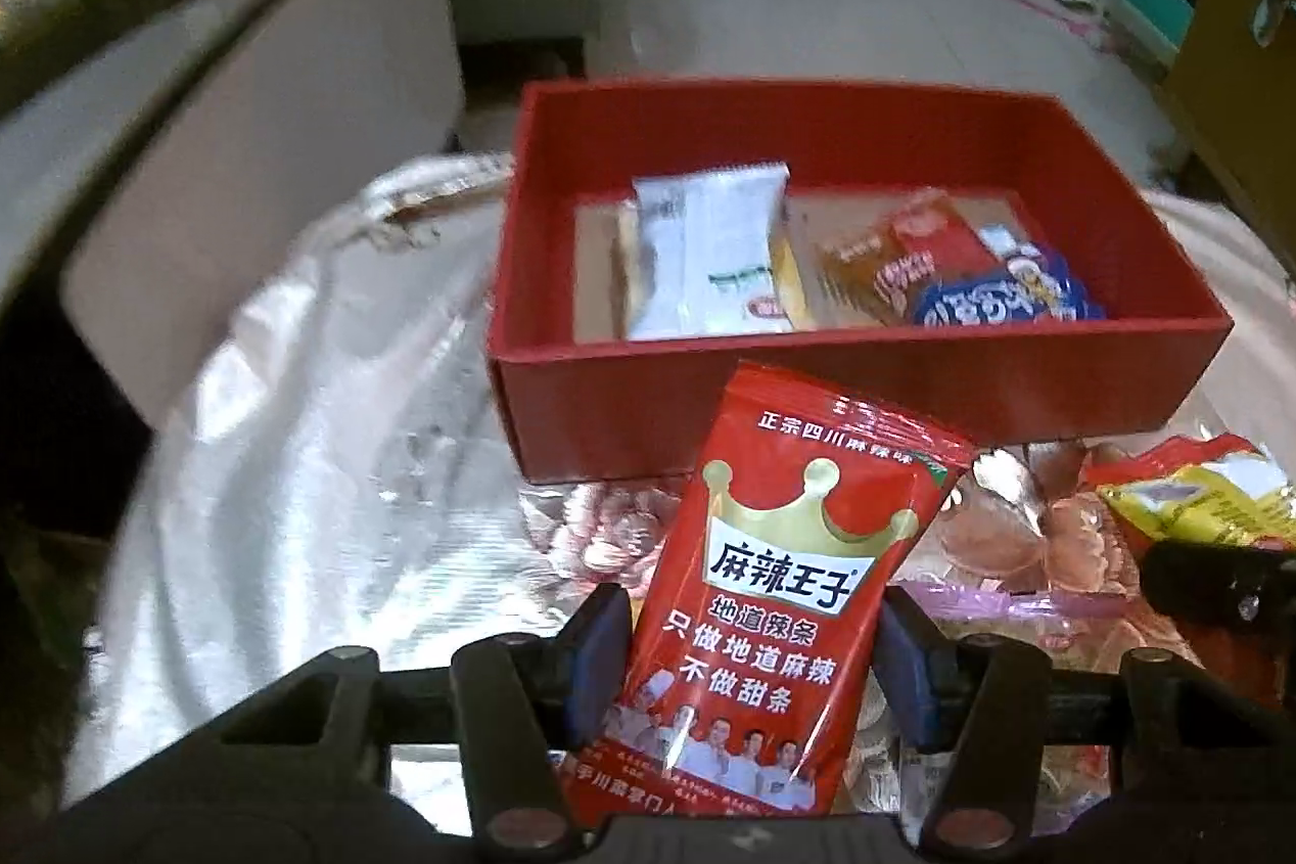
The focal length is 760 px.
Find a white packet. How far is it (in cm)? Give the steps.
Position in the image: (705, 224)
Edge pixels: (640, 253), (770, 249)
Size in pixels = √((770 − 640)² + (253 − 249)²) = 130 px
Physical size ≈ 5.3 cm
Depth = focal length × physical size / size in pixels = 760 × 5.3 / 130 = 31.0 cm
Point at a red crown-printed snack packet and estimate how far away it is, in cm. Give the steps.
Position in the image: (814, 488)
Edge pixels: (652, 581), (866, 668)
Size in pixels = √((866 − 652)² + (668 − 581)²) = 231 px
Physical size ≈ 4.8 cm
Depth = focal length × physical size / size in pixels = 760 × 4.8 / 231 = 15.8 cm
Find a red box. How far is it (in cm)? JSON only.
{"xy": [587, 409], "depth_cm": 24.5}
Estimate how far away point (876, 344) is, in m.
0.24
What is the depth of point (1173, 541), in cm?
15.7
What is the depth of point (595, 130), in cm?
35.3
